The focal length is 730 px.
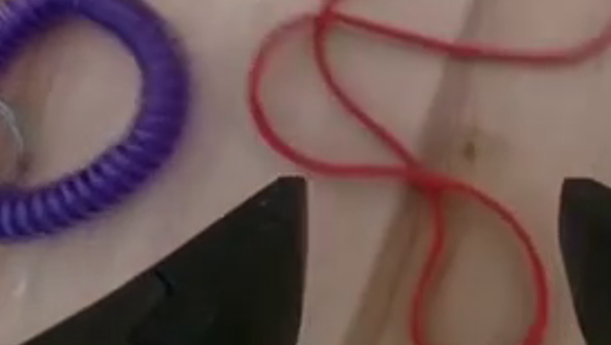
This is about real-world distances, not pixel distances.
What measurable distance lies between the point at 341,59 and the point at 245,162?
0.027m

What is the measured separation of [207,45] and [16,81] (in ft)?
0.126

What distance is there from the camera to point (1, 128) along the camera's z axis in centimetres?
14.7

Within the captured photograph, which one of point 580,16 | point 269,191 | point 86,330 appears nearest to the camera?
point 86,330

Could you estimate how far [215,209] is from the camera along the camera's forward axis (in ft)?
0.462

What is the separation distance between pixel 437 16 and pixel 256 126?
41 mm

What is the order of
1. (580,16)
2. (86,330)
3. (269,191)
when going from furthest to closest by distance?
(580,16)
(269,191)
(86,330)

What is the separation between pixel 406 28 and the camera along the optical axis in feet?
0.451

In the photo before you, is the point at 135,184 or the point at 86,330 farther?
the point at 135,184

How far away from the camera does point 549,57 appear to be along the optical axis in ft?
0.437

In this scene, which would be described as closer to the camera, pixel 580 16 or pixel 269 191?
pixel 269 191

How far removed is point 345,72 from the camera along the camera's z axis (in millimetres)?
139

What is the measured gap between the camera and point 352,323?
0.447 ft

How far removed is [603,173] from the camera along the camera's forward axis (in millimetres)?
131

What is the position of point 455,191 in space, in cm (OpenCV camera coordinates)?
(2.8, 0.3, 13.5)

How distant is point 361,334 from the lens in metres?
0.136

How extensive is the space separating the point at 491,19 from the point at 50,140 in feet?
0.291

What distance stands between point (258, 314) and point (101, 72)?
0.263 feet

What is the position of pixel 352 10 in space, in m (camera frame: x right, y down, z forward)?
(0.009, -0.032, 0.139)

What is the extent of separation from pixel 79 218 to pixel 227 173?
0.090 feet

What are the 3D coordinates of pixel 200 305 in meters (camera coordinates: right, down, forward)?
(-0.010, 0.012, 0.071)

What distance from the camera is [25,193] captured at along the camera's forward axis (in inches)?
5.51

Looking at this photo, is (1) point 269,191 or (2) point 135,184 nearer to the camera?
(1) point 269,191
